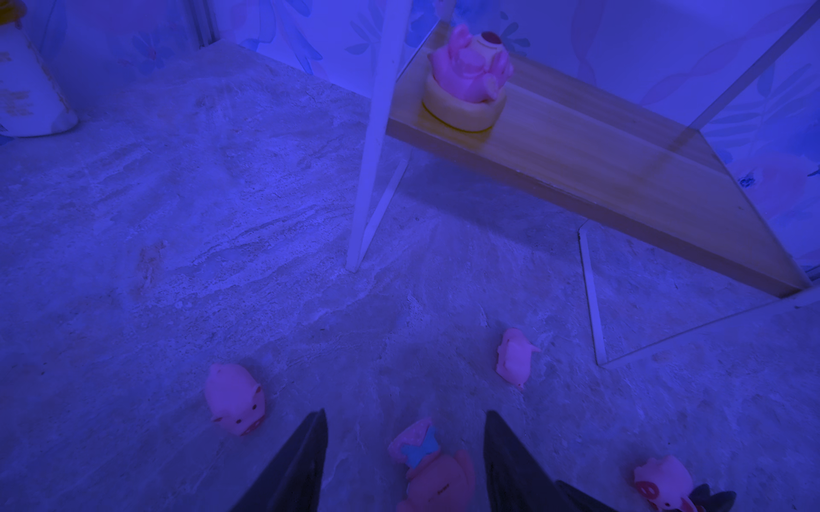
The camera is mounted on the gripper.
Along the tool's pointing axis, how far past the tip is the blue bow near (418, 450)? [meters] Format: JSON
{"estimate_m": 0.057}
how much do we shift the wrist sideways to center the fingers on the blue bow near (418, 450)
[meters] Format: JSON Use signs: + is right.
{"right_m": 0.010}
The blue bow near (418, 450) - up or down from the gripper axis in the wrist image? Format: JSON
{"estimate": "down"}
